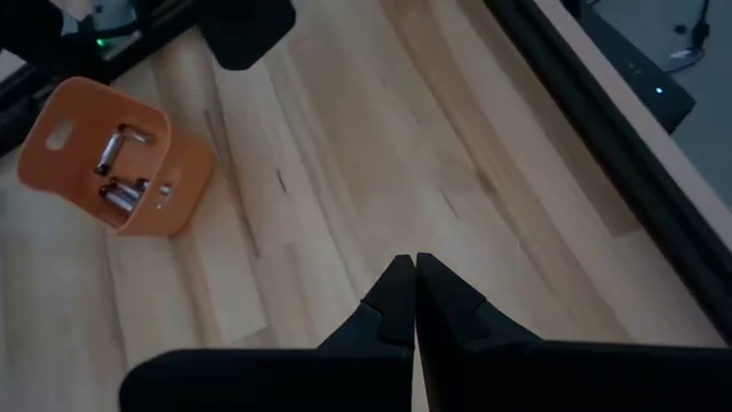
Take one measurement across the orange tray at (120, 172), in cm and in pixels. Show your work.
True size ≈ 16.1 cm
Edges: (38, 119), (199, 202)
Size in pixels = √((199 − 38)² + (202 − 119)²) = 181 px
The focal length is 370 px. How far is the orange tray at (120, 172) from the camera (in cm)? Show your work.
Distance from the camera = focal length × true size / size in pixels = 370 × 16.1 / 181 = 32.9 cm
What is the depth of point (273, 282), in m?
0.283
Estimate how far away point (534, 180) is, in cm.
24.3
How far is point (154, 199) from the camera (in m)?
0.275
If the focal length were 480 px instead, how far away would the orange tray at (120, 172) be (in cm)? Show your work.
Distance from the camera = focal length × true size / size in pixels = 480 × 16.1 / 181 = 42.7 cm
